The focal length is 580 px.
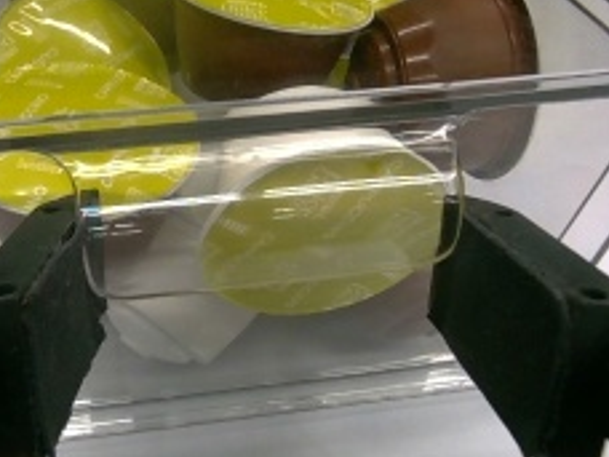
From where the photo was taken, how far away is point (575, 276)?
8.4cm

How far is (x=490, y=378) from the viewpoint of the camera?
0.313 feet

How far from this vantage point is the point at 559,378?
0.266 feet

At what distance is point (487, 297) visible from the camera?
0.312 ft

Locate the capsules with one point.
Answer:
[324,231]

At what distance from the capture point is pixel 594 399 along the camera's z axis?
0.082 metres

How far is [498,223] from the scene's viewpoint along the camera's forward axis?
3.81 inches

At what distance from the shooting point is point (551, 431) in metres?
0.084
